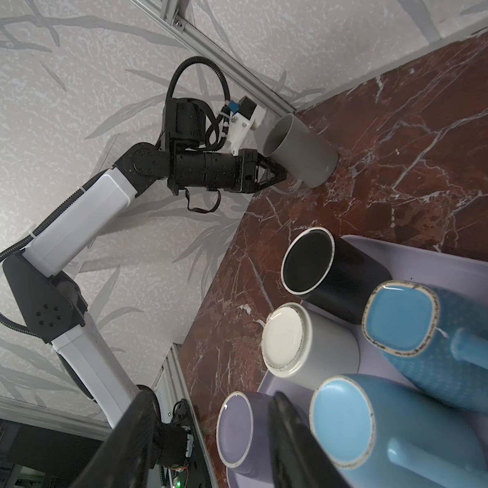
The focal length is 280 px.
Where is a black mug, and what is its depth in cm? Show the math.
Location: (331, 273)
Edges: (314, 304), (351, 245)
Apparent span = sqrt((351 - 314)^2 + (304 - 245)^2) = 70 px
Real span ≈ 7.2 cm
Distance from the camera = focal length * real span / apparent span = 280 * 7.2 / 70 = 28.8 cm
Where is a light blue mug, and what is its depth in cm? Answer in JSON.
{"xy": [453, 344], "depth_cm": 16.9}
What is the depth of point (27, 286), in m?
0.373
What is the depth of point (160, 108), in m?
0.726
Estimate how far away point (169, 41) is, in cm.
70.3
